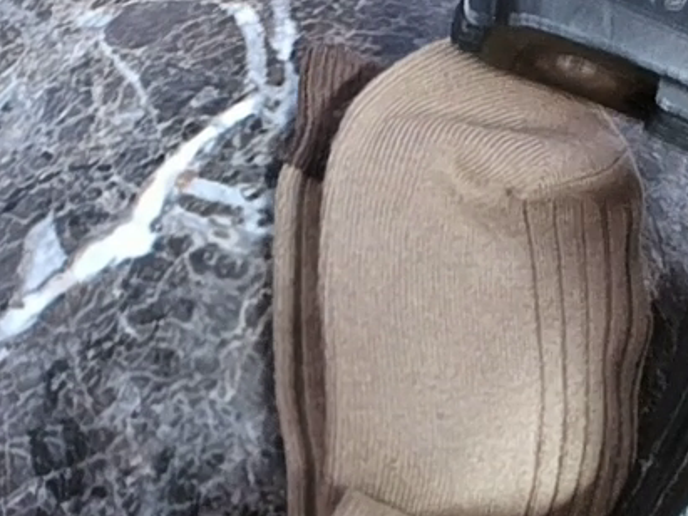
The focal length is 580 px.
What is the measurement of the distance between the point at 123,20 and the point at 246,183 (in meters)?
0.046

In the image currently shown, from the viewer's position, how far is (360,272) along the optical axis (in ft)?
0.342

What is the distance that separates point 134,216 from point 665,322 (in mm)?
134

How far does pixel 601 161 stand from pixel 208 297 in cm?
9.1

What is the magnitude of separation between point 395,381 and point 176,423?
0.040m

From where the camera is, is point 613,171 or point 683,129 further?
point 613,171

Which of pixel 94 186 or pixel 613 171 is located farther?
pixel 613 171

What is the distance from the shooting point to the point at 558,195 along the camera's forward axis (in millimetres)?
120

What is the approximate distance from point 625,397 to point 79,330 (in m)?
0.114

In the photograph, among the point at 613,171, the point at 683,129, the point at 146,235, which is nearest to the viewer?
the point at 683,129

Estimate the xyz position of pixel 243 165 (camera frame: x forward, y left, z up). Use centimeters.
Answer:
(11.0, 2.0, 1.8)

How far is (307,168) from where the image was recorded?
4.43 inches

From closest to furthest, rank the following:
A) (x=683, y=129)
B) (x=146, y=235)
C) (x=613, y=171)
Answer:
(x=683, y=129)
(x=146, y=235)
(x=613, y=171)

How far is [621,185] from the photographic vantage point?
0.412ft

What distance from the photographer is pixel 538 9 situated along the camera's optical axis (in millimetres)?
73

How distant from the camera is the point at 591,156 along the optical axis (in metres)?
0.122

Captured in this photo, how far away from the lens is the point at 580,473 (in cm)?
10.8

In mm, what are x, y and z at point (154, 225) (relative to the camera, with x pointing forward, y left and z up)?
(102, 35, 6)

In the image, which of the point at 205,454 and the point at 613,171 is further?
the point at 613,171

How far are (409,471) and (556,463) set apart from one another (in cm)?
3.4

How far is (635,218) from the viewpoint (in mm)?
127

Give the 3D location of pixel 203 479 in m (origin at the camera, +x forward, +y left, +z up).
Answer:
(0.095, 0.025, -0.039)

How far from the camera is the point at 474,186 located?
0.376ft
